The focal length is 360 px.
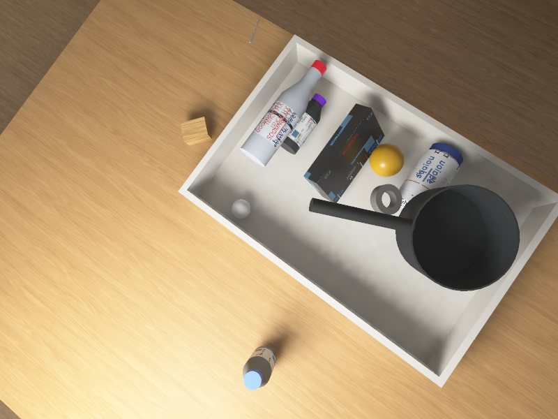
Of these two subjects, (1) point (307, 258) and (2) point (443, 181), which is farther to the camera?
(1) point (307, 258)

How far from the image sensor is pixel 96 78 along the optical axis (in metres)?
0.86

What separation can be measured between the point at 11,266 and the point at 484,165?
103.2cm

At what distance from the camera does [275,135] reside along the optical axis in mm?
679

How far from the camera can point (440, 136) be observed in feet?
2.28

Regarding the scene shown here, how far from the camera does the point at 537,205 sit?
0.69 metres

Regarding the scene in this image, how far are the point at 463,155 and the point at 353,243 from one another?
0.28 metres

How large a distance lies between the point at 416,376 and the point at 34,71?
197.7 centimetres

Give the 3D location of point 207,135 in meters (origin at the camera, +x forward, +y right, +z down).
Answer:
(0.777, -0.155, -0.160)

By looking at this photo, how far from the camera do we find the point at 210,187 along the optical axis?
30.91 inches

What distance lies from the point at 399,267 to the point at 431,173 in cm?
19.5

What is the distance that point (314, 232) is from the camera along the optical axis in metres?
0.75

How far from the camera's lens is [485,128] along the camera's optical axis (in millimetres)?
1421

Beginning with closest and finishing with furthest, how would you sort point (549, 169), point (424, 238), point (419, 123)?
point (424, 238), point (419, 123), point (549, 169)

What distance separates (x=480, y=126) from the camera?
4.673 ft

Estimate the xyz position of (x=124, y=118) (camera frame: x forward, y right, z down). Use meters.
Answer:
(0.834, -0.360, -0.212)

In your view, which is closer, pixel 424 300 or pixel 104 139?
pixel 424 300

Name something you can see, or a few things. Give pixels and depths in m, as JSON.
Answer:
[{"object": "block", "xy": [196, 130], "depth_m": 0.775}, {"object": "bottle", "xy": [305, 125], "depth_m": 0.730}, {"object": "ball", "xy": [386, 160], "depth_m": 0.687}]
